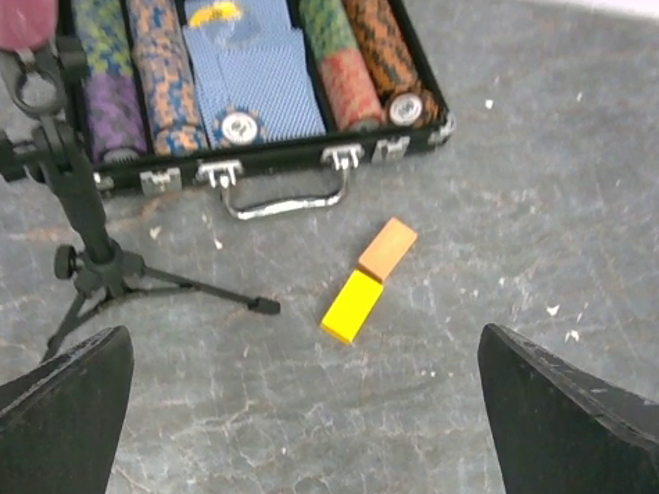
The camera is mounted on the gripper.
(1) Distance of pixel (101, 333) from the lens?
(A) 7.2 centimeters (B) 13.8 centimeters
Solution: (B) 13.8 centimeters
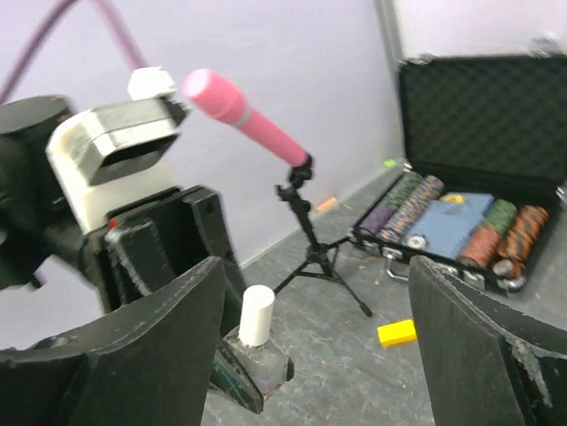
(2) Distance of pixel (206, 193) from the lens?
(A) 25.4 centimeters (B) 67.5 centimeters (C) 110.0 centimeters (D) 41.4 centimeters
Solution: (A) 25.4 centimeters
